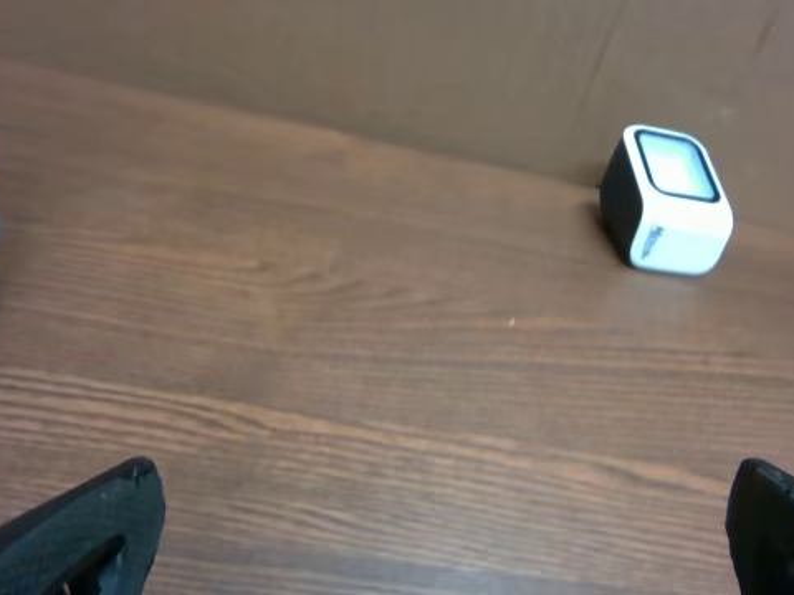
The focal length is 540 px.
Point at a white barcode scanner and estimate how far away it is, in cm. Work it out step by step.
Position in the image: (664, 204)
Edges: (601, 190), (732, 211)
Size in the image = √((732 - 601)² + (211 - 190)²) = 133 px
True size ≈ 11.6 cm
Distance = focal length · true size / size in the image = 540 · 11.6 / 133 = 47.1 cm
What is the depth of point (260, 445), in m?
0.251
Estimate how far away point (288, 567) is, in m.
0.211
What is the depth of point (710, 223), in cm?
45.4
